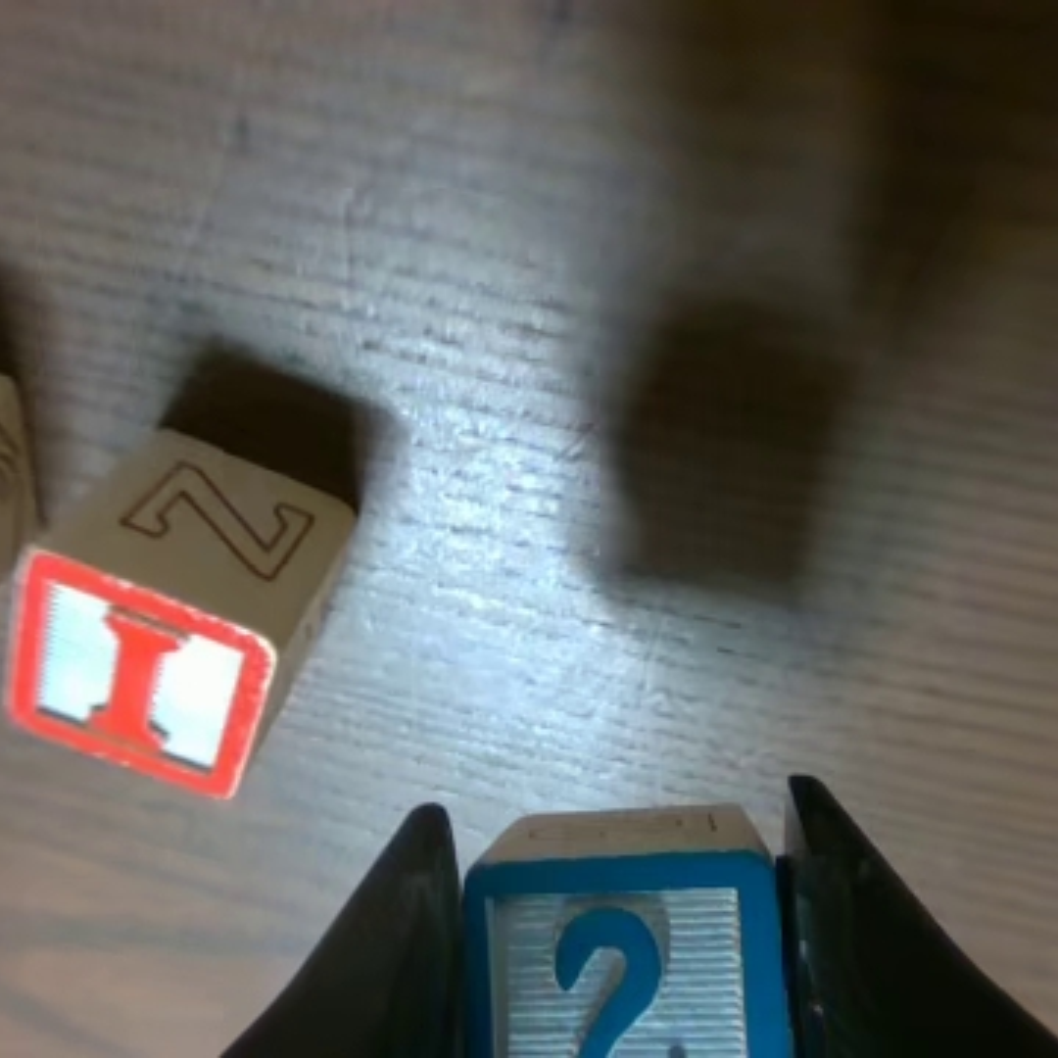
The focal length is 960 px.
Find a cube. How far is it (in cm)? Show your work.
Location: (621, 921)
Edges: (465, 931), (780, 931)
Size in the image = 780 − 465 = 315 px
Actual size ≈ 2.7 cm
Distance = focal length × actual size ÷ size in the image = 960 × 2.7 ÷ 315 = 8.2 cm
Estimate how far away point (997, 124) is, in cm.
9.9
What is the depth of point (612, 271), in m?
0.11
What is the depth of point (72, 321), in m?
0.12
